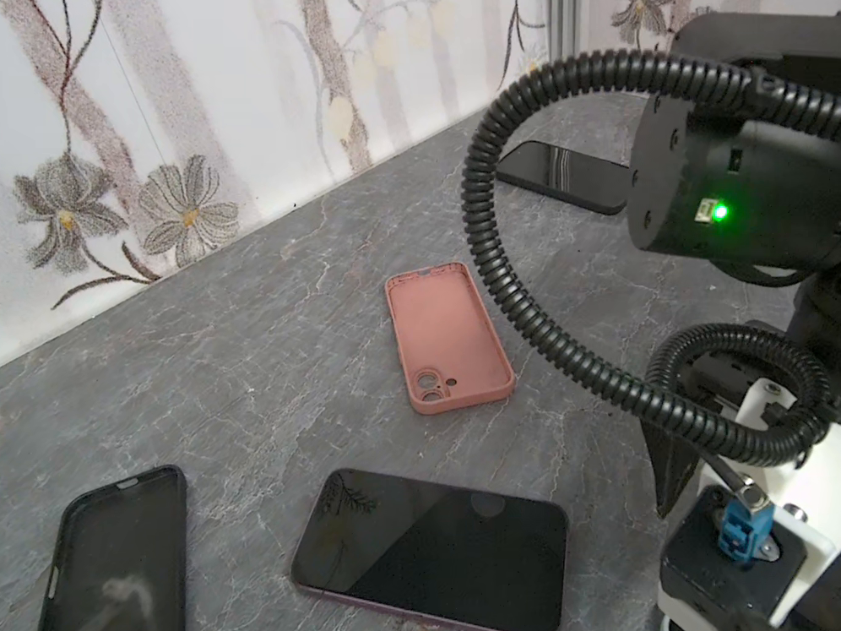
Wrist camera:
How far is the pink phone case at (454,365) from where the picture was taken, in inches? 16.4
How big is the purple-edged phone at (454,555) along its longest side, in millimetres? 144
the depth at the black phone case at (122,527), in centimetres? 34.8
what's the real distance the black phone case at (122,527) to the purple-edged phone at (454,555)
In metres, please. 0.207
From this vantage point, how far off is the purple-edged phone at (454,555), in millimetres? 305
